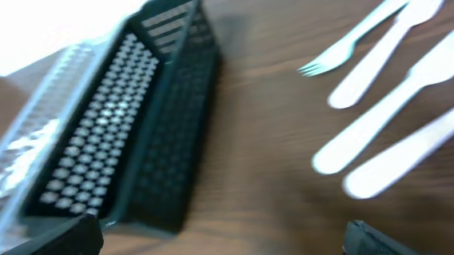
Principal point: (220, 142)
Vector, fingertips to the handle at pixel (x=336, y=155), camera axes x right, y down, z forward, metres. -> (0.093, -0.025, 0.114)
